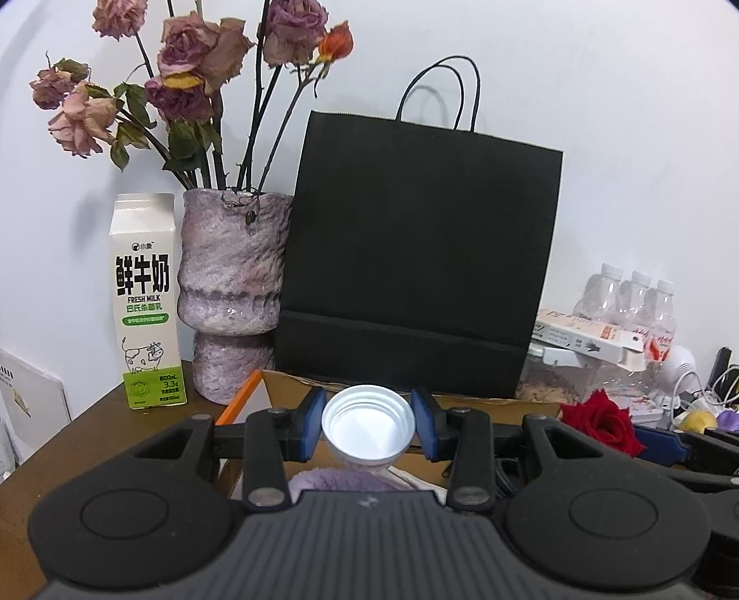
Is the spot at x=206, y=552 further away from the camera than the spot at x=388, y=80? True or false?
False

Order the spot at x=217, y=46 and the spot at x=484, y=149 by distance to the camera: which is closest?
It's the spot at x=217, y=46.

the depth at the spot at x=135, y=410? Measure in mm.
The depth is 313 mm.

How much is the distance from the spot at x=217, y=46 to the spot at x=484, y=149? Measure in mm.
Approximately 251 mm.

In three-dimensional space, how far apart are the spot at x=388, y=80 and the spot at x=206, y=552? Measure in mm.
471 mm

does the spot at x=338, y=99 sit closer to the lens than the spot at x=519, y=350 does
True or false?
False

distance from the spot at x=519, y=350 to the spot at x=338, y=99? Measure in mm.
Straight line: 366 mm.

